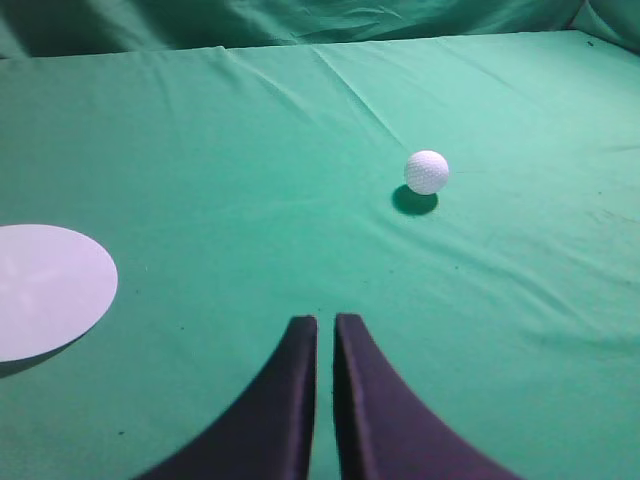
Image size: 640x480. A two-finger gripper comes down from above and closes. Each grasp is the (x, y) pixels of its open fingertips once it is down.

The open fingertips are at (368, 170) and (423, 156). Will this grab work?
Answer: No

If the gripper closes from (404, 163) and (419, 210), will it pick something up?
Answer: Yes

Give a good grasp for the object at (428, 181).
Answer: [[386, 184], [454, 180]]

